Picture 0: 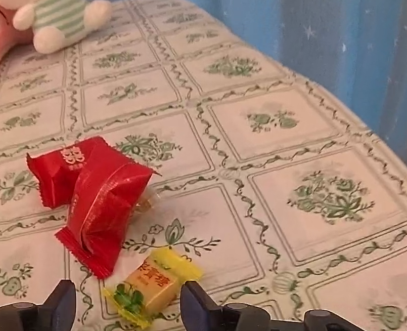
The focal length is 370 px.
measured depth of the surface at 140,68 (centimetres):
37
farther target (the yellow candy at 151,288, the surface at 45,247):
surface at 45,247
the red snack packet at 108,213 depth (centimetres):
19
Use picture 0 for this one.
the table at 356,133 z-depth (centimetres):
27
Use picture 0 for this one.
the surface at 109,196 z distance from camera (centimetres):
19
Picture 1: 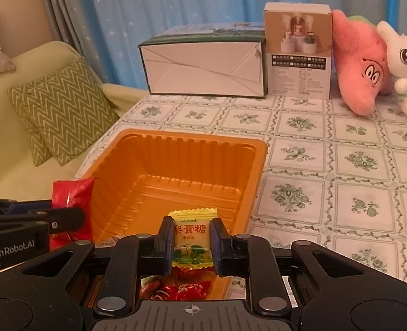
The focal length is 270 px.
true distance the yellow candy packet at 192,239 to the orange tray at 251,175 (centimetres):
17
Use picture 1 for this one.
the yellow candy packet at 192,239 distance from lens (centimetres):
13
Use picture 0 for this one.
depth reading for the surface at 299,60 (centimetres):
78
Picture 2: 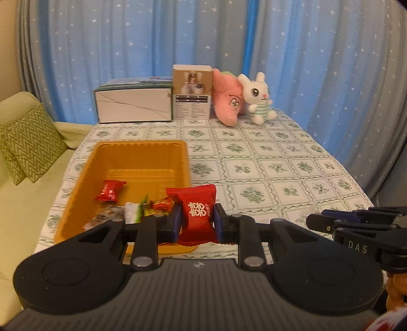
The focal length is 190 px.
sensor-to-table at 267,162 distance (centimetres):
49
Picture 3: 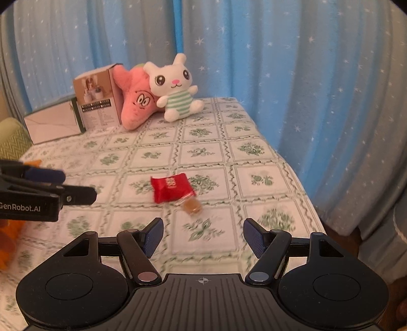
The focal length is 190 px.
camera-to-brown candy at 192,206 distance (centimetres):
26
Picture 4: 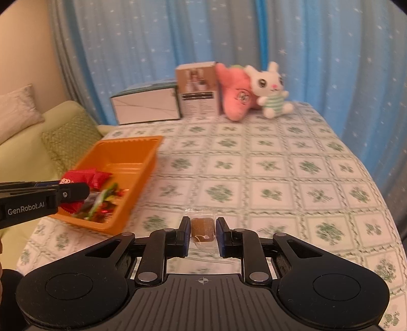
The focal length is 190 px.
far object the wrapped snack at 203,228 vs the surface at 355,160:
surface at 355,160
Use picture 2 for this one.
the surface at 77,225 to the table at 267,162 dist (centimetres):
46
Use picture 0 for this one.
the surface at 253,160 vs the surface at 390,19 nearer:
surface at 253,160
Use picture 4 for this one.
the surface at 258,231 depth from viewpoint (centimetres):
29
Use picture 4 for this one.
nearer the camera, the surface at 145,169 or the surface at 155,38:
surface at 145,169
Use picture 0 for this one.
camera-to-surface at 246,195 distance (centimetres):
23
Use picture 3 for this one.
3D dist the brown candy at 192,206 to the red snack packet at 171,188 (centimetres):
4
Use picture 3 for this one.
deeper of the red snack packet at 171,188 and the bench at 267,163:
bench
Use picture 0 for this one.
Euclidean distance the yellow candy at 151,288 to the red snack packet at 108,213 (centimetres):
5
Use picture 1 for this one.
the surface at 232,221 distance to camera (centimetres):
32
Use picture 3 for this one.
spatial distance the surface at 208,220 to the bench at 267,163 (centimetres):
17
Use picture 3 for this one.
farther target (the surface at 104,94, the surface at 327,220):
surface at 327,220
